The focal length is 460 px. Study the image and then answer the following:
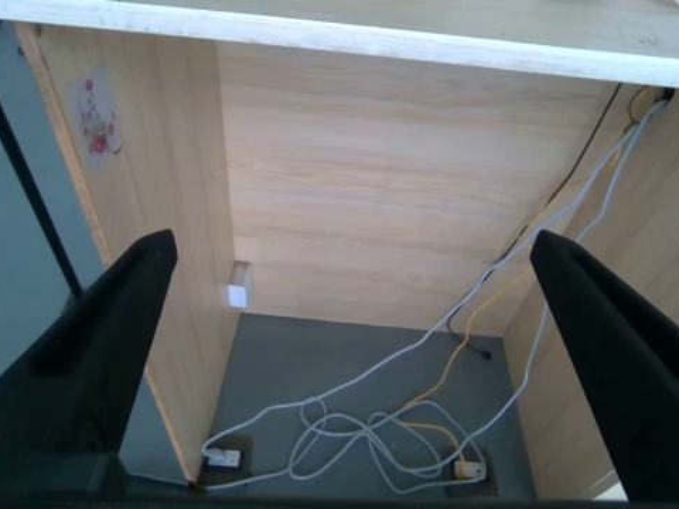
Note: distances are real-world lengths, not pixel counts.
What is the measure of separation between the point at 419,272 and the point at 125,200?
0.81 m

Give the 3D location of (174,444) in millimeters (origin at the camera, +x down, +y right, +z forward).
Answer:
(333, -287, 806)

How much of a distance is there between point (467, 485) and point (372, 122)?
832 mm

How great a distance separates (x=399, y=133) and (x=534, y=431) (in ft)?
2.50

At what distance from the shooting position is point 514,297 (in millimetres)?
1222

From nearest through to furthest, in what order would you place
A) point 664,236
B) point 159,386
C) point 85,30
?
point 85,30 < point 159,386 < point 664,236

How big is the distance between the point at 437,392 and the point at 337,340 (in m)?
0.29

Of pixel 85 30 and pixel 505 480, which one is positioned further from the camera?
pixel 505 480

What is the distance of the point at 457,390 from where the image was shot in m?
1.22

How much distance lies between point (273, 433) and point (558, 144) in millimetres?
873

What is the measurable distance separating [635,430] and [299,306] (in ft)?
3.99

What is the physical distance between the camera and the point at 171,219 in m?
0.66

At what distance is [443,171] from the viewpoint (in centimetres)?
97.6

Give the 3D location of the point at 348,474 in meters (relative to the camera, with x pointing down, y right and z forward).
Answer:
(0.503, 0.021, 1.066)

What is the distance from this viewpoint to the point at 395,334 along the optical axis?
131.2 centimetres

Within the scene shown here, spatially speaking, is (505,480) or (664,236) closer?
(664,236)

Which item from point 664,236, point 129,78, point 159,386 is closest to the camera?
point 129,78

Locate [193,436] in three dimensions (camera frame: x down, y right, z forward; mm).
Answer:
(366, -293, 930)

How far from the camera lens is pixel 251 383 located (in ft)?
3.85

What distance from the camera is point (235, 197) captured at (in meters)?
1.03

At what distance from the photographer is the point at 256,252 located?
114.8 cm

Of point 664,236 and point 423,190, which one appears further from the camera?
point 423,190

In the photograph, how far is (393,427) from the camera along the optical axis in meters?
1.14
